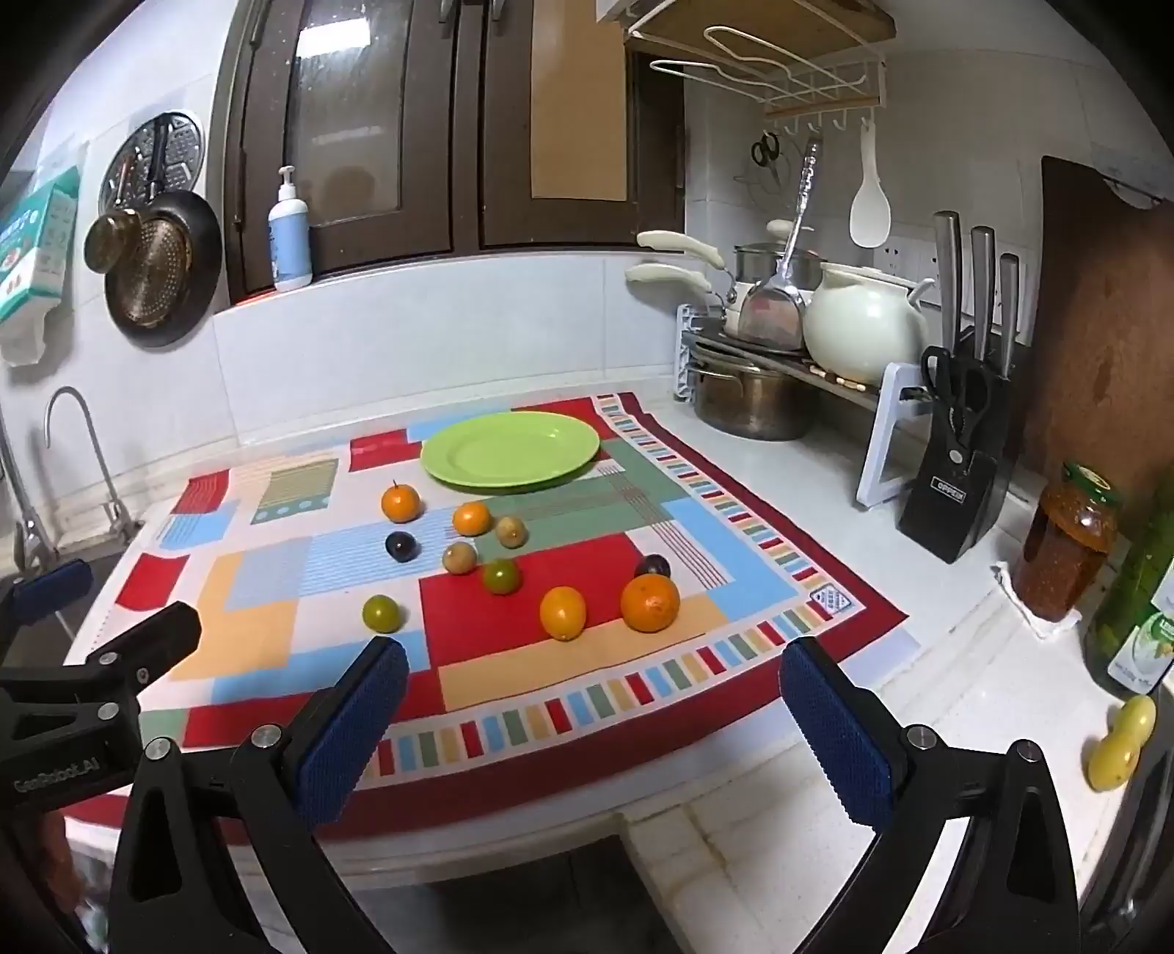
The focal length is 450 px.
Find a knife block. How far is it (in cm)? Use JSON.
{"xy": [955, 501], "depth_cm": 33.9}
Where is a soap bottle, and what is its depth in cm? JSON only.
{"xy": [287, 216], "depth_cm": 40.0}
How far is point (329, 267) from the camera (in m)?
0.511
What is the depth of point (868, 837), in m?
0.158
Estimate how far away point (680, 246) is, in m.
0.551
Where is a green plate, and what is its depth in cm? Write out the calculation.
Pixel: (515, 448)
Endpoints: (420, 458), (598, 441)
Size in pixels = √((598 − 420)² + (458 − 441)²) = 179 px
Actual size ≈ 21.6 cm
Distance from the camera = focal length × actual size / size in pixels = 450 × 21.6 / 179 = 54.3 cm
